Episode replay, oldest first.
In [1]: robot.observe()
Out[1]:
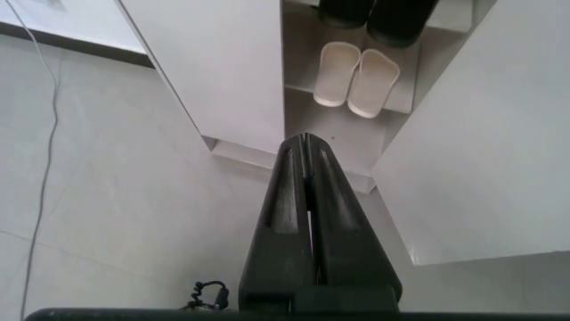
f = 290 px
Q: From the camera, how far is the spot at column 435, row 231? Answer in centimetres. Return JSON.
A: {"value_cm": 61.4}
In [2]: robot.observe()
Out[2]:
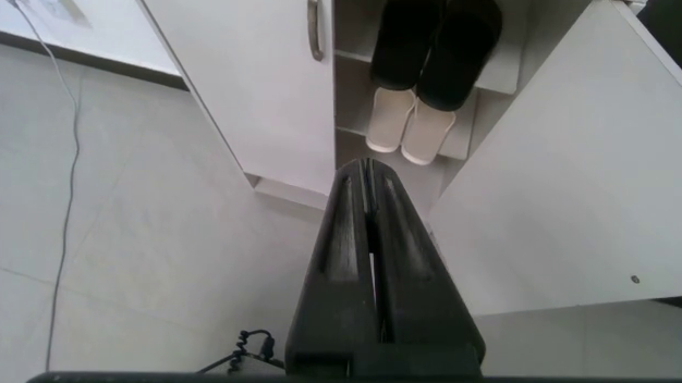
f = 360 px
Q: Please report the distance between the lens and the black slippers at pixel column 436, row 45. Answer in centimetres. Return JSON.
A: {"value_cm": 56.9}
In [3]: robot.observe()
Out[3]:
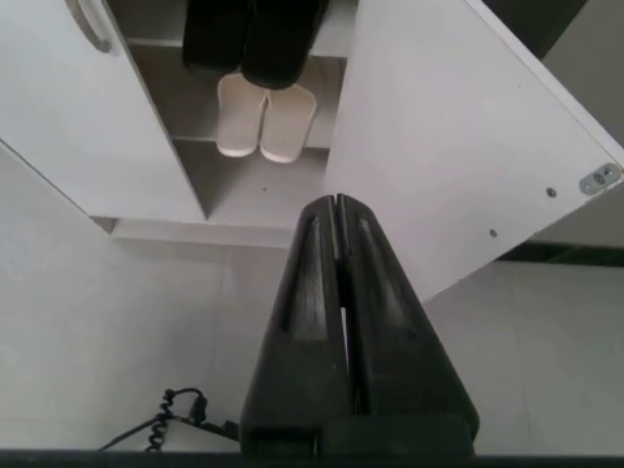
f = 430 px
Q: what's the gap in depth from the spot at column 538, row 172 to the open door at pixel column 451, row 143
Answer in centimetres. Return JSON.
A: {"value_cm": 7.5}
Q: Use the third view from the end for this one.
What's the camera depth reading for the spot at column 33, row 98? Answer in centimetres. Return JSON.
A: {"value_cm": 129.1}
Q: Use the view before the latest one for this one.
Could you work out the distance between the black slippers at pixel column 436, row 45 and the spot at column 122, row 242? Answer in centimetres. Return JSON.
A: {"value_cm": 117.1}
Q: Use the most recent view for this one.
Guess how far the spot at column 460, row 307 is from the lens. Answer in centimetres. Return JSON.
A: {"value_cm": 117.1}
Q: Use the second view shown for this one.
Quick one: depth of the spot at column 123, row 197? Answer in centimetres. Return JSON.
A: {"value_cm": 125.3}
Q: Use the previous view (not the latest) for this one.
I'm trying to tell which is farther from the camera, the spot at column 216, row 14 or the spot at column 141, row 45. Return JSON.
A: {"value": "spot at column 141, row 45"}
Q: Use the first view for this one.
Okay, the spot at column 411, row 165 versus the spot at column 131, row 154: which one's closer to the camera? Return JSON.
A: {"value": "spot at column 411, row 165"}
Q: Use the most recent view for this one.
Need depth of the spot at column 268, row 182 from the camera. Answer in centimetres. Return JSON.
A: {"value_cm": 107.6}
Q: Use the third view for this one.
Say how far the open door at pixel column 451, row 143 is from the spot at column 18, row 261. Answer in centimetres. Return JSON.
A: {"value_cm": 122.3}
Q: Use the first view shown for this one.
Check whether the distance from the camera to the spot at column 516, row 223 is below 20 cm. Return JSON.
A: {"value": false}
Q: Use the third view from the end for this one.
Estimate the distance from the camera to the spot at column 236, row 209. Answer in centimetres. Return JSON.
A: {"value_cm": 104.5}
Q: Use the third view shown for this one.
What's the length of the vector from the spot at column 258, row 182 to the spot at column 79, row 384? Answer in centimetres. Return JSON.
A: {"value_cm": 68.7}
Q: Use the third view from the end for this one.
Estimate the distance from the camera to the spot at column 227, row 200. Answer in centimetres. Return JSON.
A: {"value_cm": 106.0}
